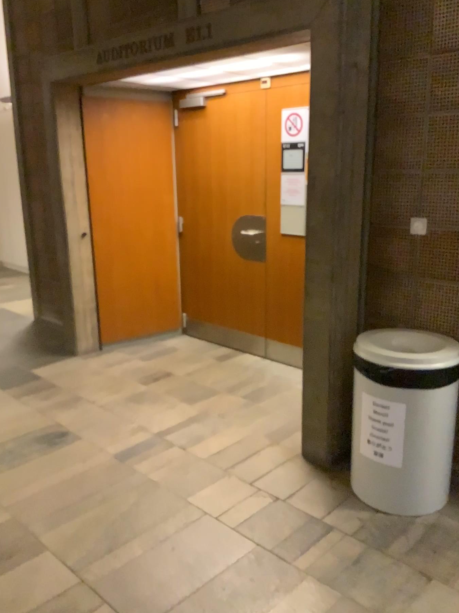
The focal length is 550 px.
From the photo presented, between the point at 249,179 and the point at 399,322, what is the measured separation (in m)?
1.90

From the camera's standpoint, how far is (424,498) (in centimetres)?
241

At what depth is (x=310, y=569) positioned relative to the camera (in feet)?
6.87

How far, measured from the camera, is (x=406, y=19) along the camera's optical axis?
7.99 feet

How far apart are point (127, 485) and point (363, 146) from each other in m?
1.98

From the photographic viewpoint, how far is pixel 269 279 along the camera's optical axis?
165 inches

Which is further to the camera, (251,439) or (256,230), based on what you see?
(256,230)

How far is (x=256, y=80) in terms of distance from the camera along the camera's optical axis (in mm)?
3895

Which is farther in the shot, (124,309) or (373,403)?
(124,309)

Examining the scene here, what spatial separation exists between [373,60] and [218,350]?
2656 mm

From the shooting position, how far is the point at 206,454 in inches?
115

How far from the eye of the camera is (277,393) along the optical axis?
147 inches

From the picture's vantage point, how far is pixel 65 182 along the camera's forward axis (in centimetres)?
428

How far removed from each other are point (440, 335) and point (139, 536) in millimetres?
1626

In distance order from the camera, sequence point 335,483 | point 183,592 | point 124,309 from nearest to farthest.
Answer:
point 183,592 → point 335,483 → point 124,309

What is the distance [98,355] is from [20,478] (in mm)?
1837

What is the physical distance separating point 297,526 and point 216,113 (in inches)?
124

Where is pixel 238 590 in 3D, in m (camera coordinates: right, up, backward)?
(0.03, -1.03, -2.01)

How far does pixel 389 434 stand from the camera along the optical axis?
7.72 ft

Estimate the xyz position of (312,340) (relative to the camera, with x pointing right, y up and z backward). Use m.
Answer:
(0.42, -0.17, -2.75)

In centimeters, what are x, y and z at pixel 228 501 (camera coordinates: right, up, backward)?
(0, -89, -252)

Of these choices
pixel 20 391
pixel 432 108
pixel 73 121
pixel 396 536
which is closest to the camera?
pixel 396 536

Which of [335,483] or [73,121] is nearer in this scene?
[335,483]
